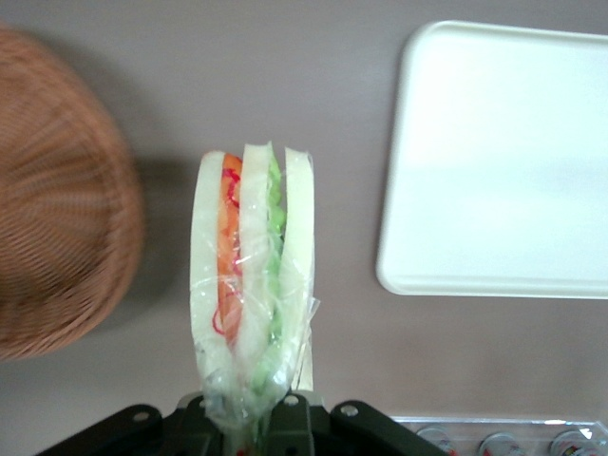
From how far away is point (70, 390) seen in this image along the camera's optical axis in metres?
0.417

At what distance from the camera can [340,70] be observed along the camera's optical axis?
1.131 ft

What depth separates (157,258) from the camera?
380 mm

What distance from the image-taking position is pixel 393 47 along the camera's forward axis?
1.123 feet

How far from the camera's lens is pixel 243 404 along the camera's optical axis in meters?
0.107

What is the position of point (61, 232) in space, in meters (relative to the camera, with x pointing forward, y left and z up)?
(0.351, 0.235, 0.001)

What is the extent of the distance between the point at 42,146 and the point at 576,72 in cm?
50.8

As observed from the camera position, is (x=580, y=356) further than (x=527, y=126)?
Yes

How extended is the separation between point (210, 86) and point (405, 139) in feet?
0.633

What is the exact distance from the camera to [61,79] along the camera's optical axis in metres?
0.281

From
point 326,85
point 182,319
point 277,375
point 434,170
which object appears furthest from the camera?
point 182,319

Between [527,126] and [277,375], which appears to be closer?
[277,375]

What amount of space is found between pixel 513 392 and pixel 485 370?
0.053 m

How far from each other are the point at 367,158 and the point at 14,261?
1.178ft

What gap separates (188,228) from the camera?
37.4 cm

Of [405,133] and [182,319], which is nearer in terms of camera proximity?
[405,133]

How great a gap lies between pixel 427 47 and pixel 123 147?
0.286 m

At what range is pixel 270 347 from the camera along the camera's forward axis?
112 millimetres

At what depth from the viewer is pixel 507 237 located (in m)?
0.400

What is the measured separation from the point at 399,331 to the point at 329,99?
26.7 centimetres

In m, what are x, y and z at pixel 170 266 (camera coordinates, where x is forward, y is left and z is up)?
(0.384, 0.142, -0.035)

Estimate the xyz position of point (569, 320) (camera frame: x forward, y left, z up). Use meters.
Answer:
(0.437, -0.314, -0.105)

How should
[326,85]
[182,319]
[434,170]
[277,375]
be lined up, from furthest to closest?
1. [182,319]
2. [434,170]
3. [326,85]
4. [277,375]
